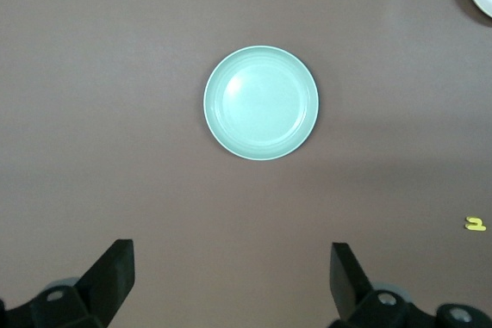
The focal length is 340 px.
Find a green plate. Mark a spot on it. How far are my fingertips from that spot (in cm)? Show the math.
Where the fingertips would meet: at (233, 258), depth ≈ 16.4 cm
Green plate: at (261, 102), depth ≈ 60.4 cm
Forward = object depth - fingertip depth = 60.4 - 16.4 = 44.0 cm
Right of the fingertips ≈ 2.3 cm
Down from the fingertips ≈ -11.8 cm
Distance = √(forward² + right² + down²) = √(44.0² + 2.3² + (-11.8)²) = 45.6 cm
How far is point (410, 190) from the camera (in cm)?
62.5
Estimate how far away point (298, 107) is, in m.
0.603
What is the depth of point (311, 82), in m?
0.578
